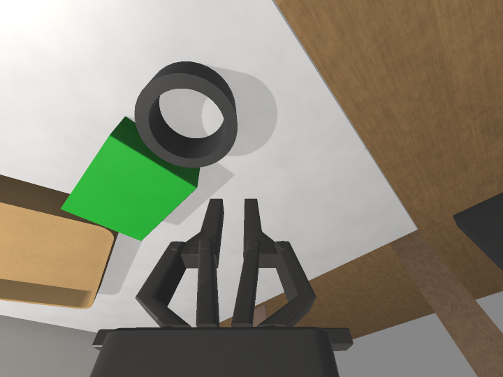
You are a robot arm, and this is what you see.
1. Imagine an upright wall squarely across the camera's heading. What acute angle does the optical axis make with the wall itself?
41°
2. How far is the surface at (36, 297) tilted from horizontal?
90°
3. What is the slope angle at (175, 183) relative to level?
0°
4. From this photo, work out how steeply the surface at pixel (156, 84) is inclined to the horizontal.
0°
